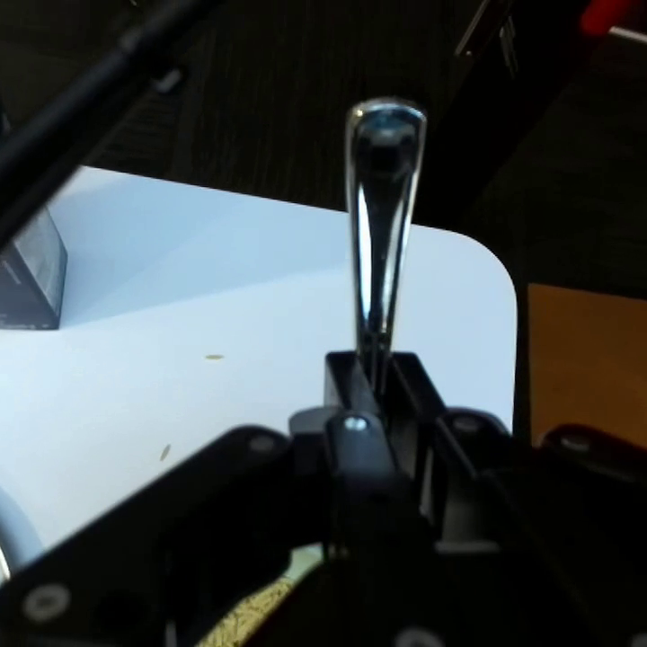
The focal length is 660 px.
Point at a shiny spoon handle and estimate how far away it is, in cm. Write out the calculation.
Pixel: (385, 119)
Opposite edges: (359, 358), (389, 98)
Apparent size = √((389 - 359)² + (358 - 98)²) = 262 px
Real size ≈ 6.2 cm
Distance = focal length × real size / apparent size = 660 × 6.2 / 262 = 15.6 cm
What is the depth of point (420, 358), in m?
0.34
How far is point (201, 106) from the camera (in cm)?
111.0
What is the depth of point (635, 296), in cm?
109.0
